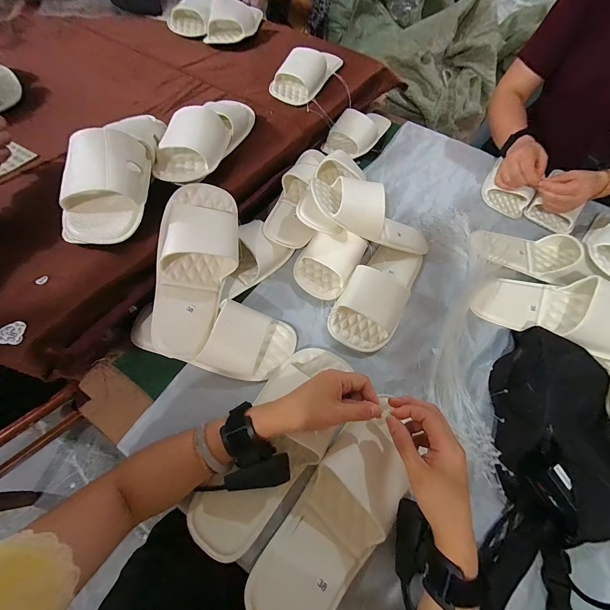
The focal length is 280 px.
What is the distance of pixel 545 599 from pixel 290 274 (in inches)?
20.33

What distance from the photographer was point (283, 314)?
47.0 cm

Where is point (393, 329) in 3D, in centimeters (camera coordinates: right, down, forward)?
(14.3, 3.9, 44.8)

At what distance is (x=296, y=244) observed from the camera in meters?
0.493

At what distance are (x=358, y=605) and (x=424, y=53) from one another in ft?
5.648

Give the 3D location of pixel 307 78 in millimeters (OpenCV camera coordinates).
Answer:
(5, -477, 585)

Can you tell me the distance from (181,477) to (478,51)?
6.271 ft

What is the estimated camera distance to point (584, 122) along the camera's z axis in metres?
0.681

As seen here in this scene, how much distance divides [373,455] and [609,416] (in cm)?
38.0

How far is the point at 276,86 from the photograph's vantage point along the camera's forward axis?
0.590 meters

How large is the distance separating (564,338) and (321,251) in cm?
39.9

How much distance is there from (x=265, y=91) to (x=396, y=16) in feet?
5.857

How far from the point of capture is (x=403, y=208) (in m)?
0.605

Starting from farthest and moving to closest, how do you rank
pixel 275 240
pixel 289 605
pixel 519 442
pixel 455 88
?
pixel 455 88 → pixel 275 240 → pixel 519 442 → pixel 289 605

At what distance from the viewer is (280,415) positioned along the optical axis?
0.979ft

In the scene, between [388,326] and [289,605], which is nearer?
[289,605]

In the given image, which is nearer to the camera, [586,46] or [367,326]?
[367,326]

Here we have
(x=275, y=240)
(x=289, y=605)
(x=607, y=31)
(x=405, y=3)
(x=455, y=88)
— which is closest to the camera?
(x=289, y=605)

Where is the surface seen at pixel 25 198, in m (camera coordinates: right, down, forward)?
(-0.447, -0.170, 0.444)

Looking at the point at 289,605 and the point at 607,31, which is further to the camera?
the point at 607,31

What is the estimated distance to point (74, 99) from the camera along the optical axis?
569 mm

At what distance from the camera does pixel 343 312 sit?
45.8 cm

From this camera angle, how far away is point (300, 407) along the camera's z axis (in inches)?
11.73
